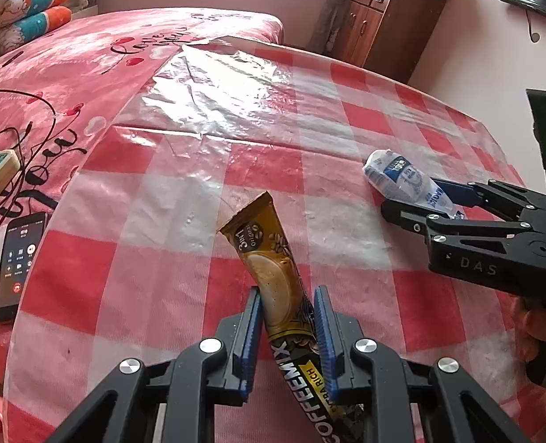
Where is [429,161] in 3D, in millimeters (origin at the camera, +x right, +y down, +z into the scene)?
(173, -68, 260)

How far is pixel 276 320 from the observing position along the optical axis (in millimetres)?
110

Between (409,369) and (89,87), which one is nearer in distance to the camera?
(409,369)

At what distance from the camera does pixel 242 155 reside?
0.20 metres

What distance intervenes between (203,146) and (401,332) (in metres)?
0.19

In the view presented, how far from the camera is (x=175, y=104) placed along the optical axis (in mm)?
229

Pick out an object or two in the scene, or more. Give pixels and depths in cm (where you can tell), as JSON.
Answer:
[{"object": "bed", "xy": [50, 70]}, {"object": "white-and-blue pouch", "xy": [404, 181], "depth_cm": 18.6}, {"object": "bench", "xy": [160, 212], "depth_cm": 15.8}, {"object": "gold coffee-mix sachet", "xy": [289, 313], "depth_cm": 11.0}]

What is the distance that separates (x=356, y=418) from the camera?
0.09 m

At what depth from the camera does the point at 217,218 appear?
0.535 feet

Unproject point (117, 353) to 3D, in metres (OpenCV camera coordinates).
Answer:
(-0.077, 0.063, 0.105)

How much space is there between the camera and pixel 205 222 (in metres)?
0.16

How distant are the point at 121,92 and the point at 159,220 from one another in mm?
430

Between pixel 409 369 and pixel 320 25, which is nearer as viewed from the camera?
pixel 409 369

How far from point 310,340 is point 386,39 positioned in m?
1.59

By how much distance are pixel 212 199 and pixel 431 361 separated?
0.565 ft

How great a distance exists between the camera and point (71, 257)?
126 millimetres

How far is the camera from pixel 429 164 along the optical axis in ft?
0.84

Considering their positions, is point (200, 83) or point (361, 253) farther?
point (200, 83)
